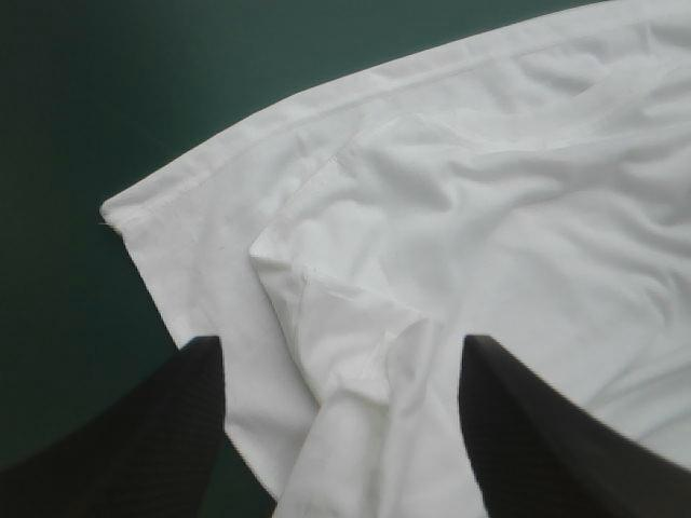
The arm's lateral step to align the jaws with the white T-shirt seen at [188, 221] is 9.3 cm left.
Along where the gripper points, the separation between its tips and the white T-shirt seen at [188, 221] is 20.7 cm.
